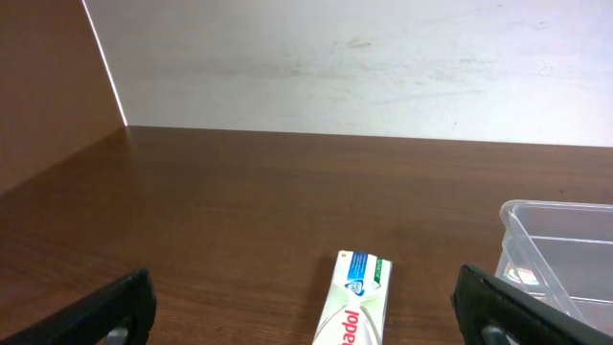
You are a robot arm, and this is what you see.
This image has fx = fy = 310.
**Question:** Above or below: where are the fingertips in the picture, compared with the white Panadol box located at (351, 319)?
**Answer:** Above.

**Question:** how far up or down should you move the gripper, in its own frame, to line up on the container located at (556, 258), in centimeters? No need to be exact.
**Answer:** Down: 11 centimeters.

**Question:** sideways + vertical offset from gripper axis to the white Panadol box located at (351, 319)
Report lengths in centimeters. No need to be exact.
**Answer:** Right: 3 centimeters / down: 13 centimeters.

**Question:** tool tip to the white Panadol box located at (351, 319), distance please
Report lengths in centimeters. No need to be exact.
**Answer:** 17 centimeters.

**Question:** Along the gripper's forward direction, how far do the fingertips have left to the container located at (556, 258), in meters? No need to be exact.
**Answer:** 0.14 meters.

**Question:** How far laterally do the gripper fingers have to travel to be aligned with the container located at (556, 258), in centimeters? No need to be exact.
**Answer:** Right: 22 centimeters.

